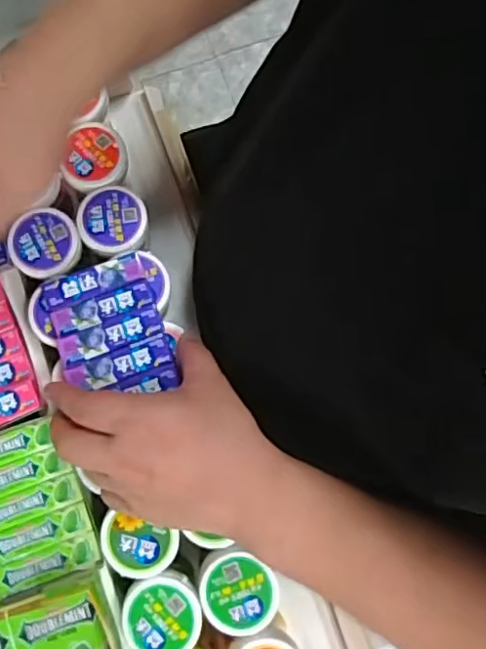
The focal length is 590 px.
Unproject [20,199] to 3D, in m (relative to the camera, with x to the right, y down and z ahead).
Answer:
(-0.129, -0.072, 0.318)

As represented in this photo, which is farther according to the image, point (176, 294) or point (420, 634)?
point (176, 294)

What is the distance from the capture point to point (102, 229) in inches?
17.30

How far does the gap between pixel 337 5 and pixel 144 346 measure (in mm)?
246

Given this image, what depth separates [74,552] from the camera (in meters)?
0.42

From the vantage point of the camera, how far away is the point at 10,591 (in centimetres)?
41.0

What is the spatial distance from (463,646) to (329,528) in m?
0.08

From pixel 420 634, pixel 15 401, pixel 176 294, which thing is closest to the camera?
pixel 420 634

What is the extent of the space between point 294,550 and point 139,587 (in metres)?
0.14

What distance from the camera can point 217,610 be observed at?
1.382 feet

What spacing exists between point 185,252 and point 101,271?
12.5 centimetres

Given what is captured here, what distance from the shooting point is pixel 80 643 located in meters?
0.40

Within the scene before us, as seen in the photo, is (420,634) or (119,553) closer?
(420,634)

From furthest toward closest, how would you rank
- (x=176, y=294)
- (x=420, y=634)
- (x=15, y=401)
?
(x=176, y=294), (x=15, y=401), (x=420, y=634)

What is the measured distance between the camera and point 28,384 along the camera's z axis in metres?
0.42

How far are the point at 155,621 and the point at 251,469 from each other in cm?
15.4

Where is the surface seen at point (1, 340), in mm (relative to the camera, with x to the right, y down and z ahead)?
(-184, 11, 425)

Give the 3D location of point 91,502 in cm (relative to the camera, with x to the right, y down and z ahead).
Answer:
(-11.2, 12.5, 42.3)

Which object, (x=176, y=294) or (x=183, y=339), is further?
(x=176, y=294)

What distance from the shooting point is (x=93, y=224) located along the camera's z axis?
43.8 cm

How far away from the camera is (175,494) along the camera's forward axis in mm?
345

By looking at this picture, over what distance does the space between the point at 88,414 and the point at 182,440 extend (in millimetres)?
64

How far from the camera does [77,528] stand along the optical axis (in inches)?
16.52
